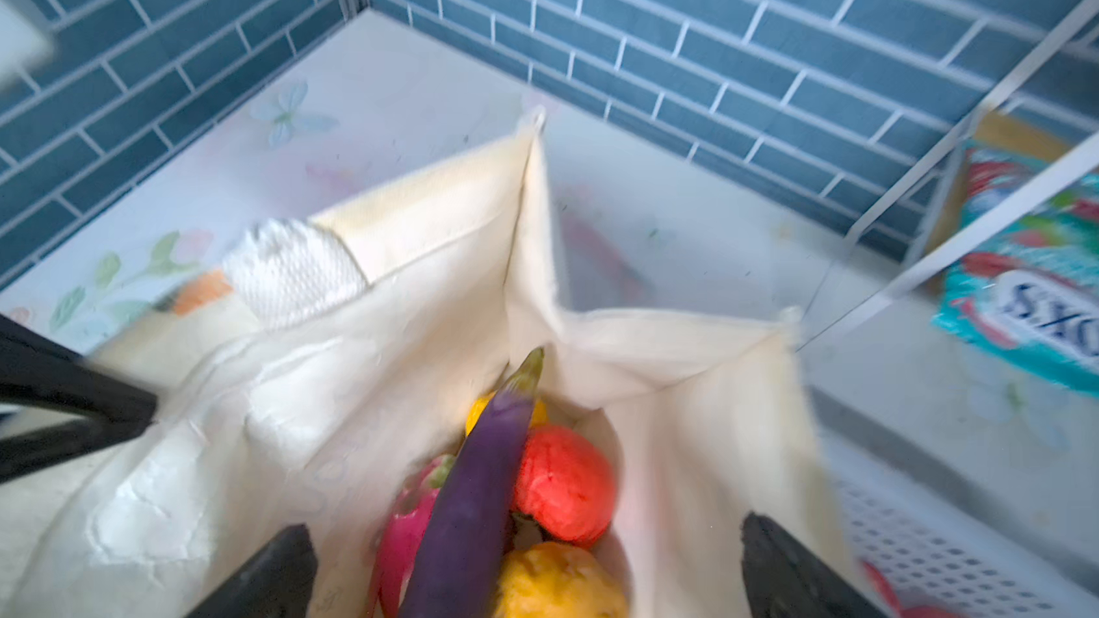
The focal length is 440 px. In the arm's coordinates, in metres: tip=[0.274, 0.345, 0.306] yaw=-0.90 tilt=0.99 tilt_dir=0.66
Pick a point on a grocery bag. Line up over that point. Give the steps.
Grocery bag: at (377, 316)
Spot straight below the gripper: (508, 556)
Gap right in the image ≈ -0.056 m
Gap up in the image ≈ 0.080 m
Image right, in the arm's axes = (cos(yaw), sin(yaw)) = (cos(-0.90), sin(-0.90)) = (0.622, -0.783)
Image up, in the arm's axes = (-sin(yaw), cos(yaw)) = (0.783, 0.622)
Move = gap right × image right + gap up × image up = -0.056 × (0.622, -0.783) + 0.080 × (0.783, 0.622) = (0.028, 0.094) m
Target = tip + move = (0.274, 0.345) + (0.028, 0.094) = (0.302, 0.439) m
Length of the move = √(0.028² + 0.094²) = 0.098 m
Lined up before moving (within 0.02 m)? 0.098 ≥ 0.02, so no
